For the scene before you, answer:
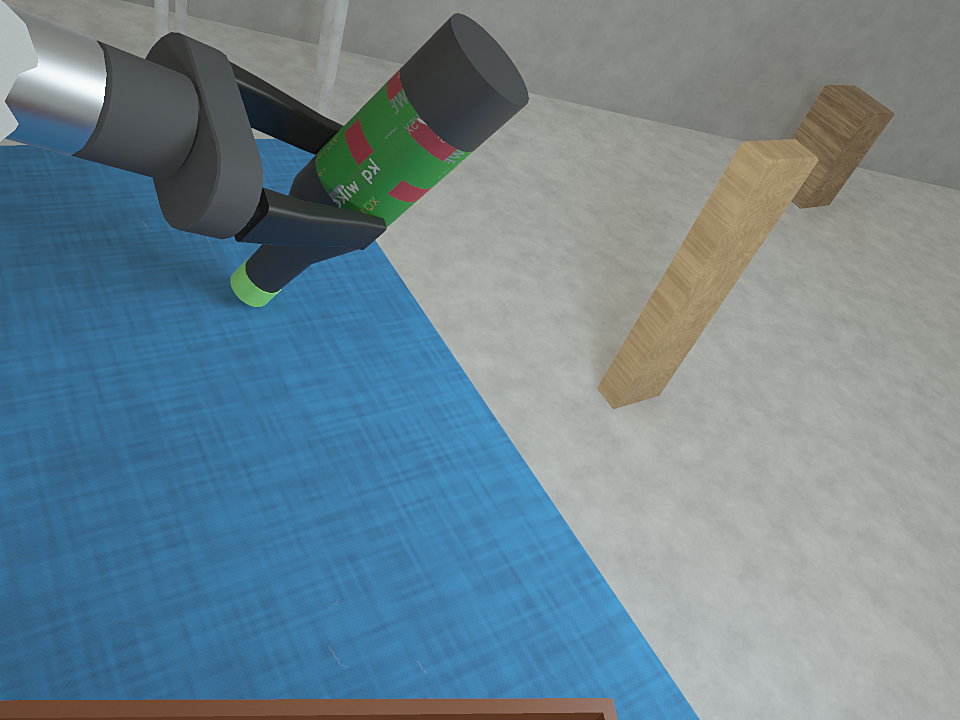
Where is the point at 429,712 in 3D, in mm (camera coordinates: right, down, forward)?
(-20, 137, 300)

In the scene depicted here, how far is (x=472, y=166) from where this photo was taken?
217.2cm

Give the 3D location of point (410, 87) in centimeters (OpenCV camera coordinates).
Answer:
(-3.7, -14.4, 40.8)

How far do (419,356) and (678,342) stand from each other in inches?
43.22

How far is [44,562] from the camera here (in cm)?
37.1

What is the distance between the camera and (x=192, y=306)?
1.692ft

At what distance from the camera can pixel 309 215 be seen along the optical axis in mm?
401

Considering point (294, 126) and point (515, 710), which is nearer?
point (515, 710)

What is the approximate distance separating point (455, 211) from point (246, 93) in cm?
158.4

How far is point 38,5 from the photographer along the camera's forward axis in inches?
82.31

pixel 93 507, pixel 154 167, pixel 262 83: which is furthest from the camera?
pixel 262 83

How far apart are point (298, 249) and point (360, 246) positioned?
0.157 feet

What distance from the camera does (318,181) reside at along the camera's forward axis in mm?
449

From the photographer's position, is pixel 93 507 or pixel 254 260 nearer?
pixel 93 507

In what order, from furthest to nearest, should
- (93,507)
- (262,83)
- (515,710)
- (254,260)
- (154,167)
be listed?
(254,260) → (262,83) → (93,507) → (154,167) → (515,710)

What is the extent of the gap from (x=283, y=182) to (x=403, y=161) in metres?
0.253

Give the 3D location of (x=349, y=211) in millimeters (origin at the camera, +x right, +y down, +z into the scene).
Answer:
(-73, -83, 432)

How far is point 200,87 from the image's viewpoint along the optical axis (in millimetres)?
366

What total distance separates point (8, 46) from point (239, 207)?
0.357ft

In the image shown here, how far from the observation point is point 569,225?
6.903 feet

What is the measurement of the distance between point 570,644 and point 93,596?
0.799 ft

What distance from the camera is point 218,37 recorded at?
2.261 metres

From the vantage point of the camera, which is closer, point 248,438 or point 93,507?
point 93,507
